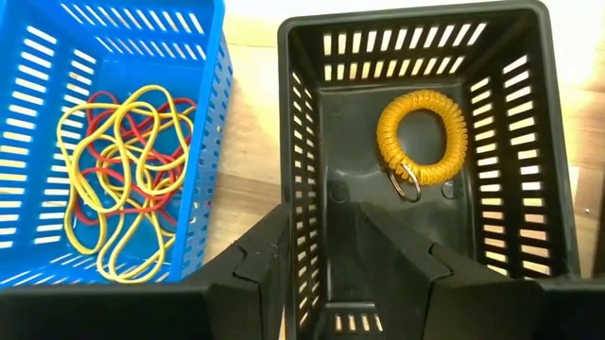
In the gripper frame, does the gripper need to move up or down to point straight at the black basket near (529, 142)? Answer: up
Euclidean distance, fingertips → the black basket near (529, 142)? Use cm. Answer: ~10 centimetres
